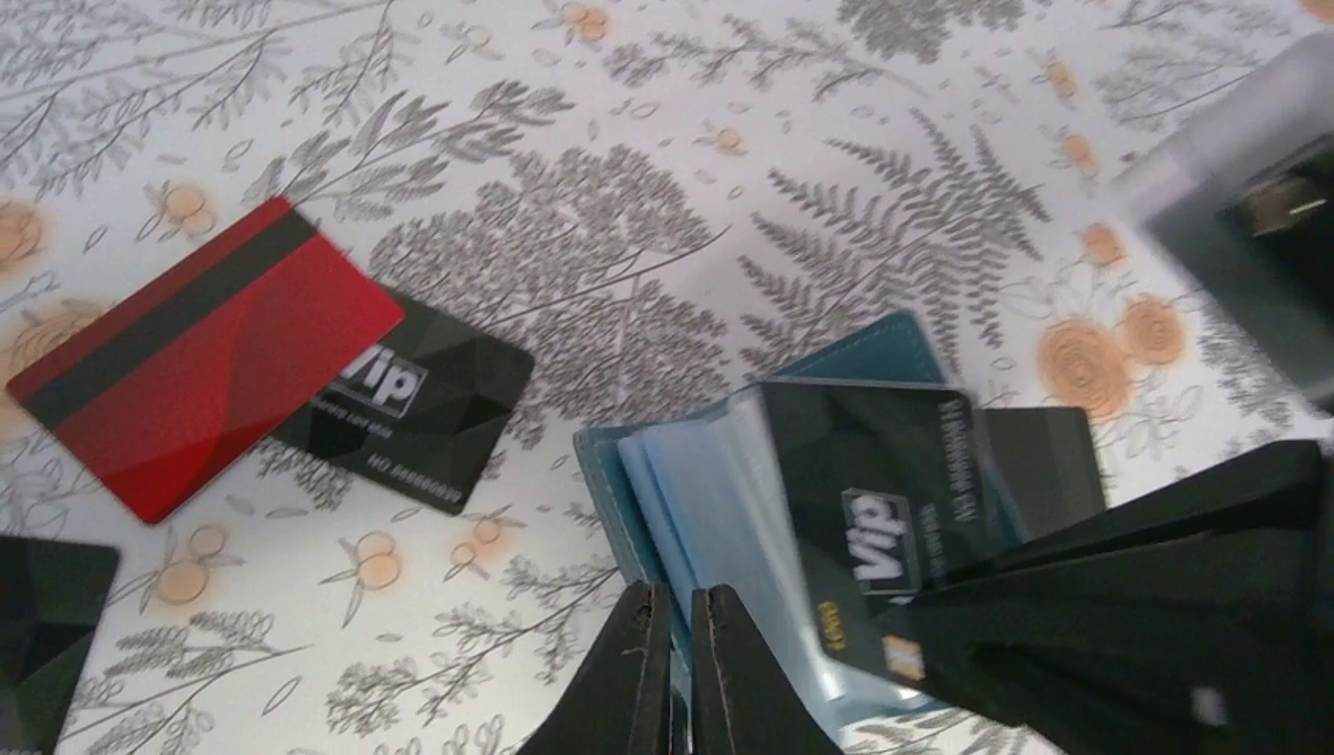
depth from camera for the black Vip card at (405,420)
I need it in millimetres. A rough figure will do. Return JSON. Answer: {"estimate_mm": 196}
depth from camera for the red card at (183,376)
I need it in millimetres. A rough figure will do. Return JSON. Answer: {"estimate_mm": 185}
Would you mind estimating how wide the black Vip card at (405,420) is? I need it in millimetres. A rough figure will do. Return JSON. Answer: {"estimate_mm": 48}
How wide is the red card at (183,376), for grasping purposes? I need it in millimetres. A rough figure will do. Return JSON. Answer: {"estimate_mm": 54}
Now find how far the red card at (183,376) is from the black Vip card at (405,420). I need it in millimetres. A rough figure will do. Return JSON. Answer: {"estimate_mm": 60}
